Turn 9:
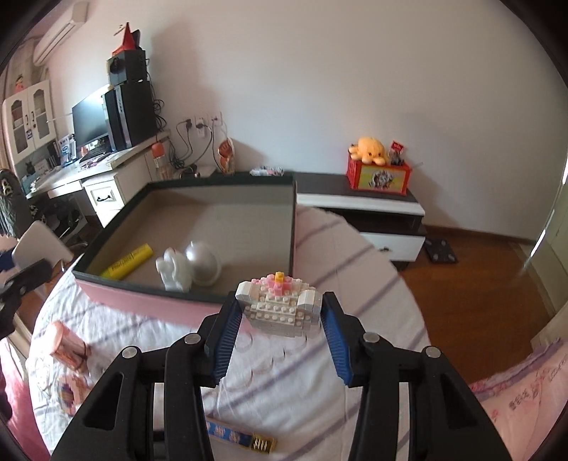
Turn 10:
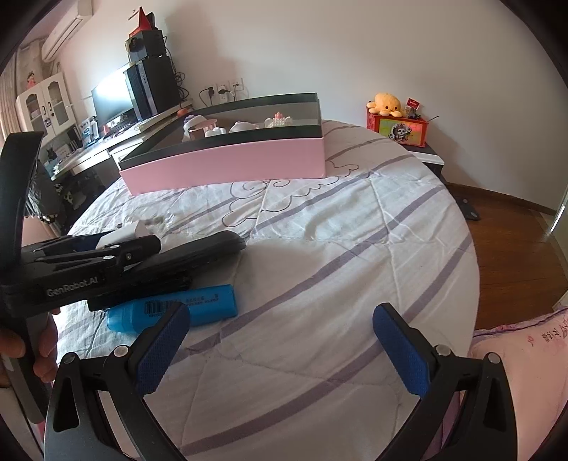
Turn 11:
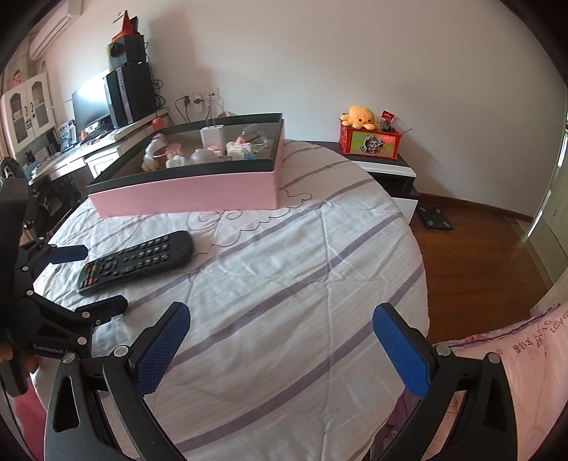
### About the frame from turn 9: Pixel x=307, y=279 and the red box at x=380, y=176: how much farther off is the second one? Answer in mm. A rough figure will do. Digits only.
761

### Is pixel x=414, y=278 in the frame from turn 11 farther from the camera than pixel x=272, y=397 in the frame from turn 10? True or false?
true

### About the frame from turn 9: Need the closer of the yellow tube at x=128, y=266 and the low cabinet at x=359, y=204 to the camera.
yellow tube

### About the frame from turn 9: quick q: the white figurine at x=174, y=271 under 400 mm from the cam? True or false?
true

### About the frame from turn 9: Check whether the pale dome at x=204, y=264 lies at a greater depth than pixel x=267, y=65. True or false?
false

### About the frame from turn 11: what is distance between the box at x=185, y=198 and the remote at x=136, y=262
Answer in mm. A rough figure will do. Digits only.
95

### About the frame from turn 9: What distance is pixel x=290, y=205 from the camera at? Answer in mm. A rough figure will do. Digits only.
370

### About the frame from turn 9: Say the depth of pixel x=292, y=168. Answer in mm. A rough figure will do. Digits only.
1268

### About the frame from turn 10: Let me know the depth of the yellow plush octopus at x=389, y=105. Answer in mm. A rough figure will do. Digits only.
850

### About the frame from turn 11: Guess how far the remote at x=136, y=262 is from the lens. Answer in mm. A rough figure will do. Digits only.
176

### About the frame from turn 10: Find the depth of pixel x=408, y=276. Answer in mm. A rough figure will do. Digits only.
127

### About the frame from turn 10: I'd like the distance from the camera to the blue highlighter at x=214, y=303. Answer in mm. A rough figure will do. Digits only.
126

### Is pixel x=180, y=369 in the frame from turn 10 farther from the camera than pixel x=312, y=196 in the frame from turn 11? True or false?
false

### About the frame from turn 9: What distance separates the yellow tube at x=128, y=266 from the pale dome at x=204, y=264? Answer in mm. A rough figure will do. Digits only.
137

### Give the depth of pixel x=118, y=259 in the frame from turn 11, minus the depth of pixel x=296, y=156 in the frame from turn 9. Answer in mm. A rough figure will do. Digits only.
-1035

